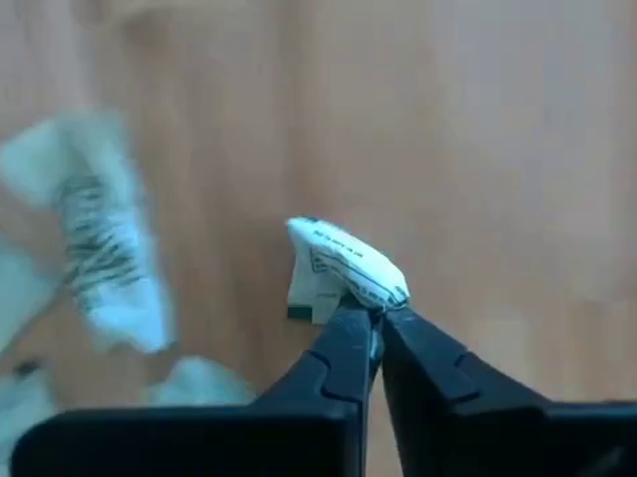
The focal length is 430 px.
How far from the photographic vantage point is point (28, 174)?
0.324 feet

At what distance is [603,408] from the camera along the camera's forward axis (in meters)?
0.035

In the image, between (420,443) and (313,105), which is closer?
(420,443)

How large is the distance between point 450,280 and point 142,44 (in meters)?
0.097

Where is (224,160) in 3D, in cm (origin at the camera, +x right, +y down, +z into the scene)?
(-2.3, -2.0, 11.0)

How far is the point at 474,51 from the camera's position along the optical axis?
0.105 m

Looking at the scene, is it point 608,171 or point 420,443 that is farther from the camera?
point 608,171

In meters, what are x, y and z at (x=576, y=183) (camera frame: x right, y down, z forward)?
(0.066, -0.014, 0.107)

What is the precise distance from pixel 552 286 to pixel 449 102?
0.055 metres

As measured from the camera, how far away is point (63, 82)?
109 millimetres

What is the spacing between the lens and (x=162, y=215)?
0.112 meters

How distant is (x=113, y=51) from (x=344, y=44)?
2.24 inches

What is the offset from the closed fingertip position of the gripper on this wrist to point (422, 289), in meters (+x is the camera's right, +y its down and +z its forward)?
(0.012, -0.006, 0.003)

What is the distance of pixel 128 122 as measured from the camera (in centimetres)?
11.0

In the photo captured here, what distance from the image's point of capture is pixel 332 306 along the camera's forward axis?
4.27 inches

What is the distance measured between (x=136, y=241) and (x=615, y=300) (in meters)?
0.123

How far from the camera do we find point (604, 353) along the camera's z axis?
4.40 inches

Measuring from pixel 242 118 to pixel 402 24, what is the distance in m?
0.046

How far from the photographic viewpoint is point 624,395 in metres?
0.113

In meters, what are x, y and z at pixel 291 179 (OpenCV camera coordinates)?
(-0.007, -0.015, 0.110)

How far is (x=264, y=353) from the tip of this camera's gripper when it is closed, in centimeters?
3.2

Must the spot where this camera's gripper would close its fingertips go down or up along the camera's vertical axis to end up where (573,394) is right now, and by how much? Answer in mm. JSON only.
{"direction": "down", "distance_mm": 23}

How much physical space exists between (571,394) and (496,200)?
5.7 cm

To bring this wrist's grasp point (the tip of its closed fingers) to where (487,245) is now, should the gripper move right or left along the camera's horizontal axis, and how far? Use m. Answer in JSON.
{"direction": "right", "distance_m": 0.028}
